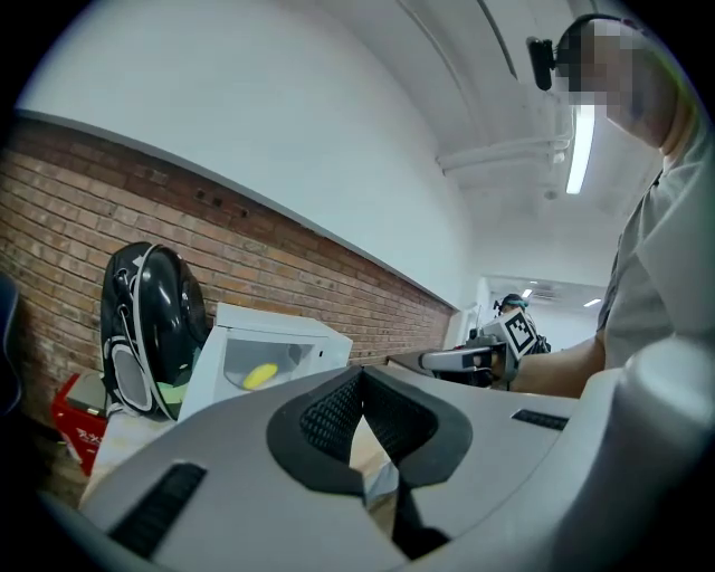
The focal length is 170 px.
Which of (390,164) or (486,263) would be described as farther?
(486,263)

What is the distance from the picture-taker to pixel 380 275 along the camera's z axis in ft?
3.85

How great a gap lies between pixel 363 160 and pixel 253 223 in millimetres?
636

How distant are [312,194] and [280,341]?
0.55 meters

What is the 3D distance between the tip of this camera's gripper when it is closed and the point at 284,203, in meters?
0.62

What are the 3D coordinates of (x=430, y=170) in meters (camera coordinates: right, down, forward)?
(0.658, -1.045, 1.304)

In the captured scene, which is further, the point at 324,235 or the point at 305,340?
the point at 324,235

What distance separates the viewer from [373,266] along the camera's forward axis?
1117 millimetres

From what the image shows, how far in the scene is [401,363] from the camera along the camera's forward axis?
1.29 meters

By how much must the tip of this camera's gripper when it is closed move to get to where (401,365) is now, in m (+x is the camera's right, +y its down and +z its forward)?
(0.345, 0.616, 1.174)

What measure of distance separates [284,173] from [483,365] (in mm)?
765

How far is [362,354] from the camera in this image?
3.767ft

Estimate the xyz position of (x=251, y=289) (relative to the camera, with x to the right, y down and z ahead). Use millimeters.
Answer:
(-437, 22, 626)

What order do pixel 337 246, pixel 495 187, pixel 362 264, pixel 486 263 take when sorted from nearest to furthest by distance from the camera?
pixel 337 246, pixel 362 264, pixel 495 187, pixel 486 263

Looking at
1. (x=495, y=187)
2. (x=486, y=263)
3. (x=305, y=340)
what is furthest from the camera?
(x=486, y=263)

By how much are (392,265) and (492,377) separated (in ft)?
2.92

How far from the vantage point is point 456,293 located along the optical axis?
217.8 cm

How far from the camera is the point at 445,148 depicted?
1.45m

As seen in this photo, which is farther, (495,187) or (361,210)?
(495,187)

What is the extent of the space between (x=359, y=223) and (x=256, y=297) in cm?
58.2

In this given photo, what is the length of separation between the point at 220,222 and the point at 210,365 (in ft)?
1.85

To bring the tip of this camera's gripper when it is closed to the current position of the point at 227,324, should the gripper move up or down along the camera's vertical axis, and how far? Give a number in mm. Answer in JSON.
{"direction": "down", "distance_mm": 45}

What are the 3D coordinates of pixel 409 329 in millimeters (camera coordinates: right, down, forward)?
(500, 440, 1594)

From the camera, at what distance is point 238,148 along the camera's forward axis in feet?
1.29

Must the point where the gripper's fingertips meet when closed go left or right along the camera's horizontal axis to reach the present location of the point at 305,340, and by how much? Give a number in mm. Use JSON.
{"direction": "left", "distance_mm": 173}

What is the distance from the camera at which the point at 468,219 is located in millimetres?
2336

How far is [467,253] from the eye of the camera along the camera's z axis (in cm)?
239.5
